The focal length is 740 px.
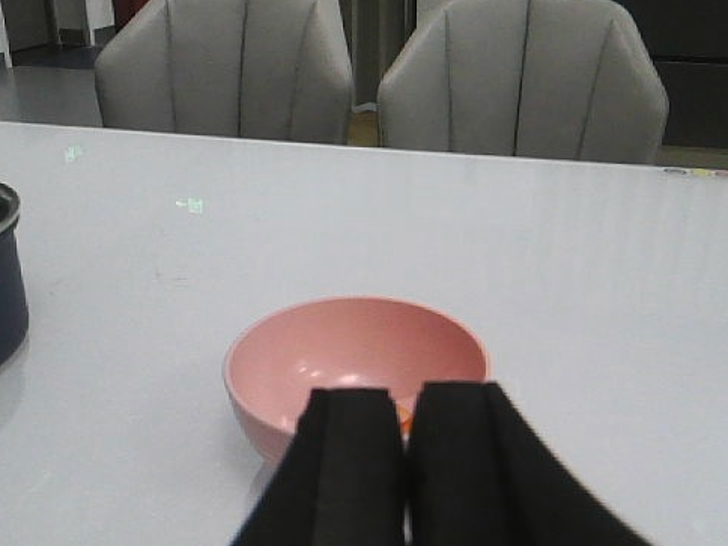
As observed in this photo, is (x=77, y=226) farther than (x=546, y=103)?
No

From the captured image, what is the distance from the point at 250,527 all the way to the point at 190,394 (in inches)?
15.31

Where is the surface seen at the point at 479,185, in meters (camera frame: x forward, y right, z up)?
(0.806, 0.127, 0.096)

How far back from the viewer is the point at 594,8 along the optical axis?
1.248m

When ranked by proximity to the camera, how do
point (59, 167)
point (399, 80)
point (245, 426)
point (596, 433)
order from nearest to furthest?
point (245, 426)
point (596, 433)
point (59, 167)
point (399, 80)

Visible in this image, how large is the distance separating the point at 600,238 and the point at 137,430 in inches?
17.59

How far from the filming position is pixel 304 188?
790 mm

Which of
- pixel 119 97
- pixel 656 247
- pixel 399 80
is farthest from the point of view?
pixel 119 97

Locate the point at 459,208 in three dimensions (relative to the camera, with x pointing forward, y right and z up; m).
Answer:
(0.745, 0.097, 0.066)

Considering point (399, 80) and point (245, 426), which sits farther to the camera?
point (399, 80)

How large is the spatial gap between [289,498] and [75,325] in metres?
0.483

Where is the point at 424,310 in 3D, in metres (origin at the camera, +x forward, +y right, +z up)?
(0.433, 0.036, -0.022)

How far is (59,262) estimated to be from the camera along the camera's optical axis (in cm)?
62.1

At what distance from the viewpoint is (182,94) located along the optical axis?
1.417 metres

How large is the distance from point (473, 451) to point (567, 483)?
0.015 meters

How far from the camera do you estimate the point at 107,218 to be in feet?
2.327

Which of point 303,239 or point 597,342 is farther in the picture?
point 303,239

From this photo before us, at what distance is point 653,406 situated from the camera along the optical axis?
0.447 m

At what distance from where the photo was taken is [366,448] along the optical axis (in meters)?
0.094

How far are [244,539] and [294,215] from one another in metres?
0.653

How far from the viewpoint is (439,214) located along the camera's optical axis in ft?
2.400

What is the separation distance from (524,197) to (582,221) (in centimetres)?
8.0

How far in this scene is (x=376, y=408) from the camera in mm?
104
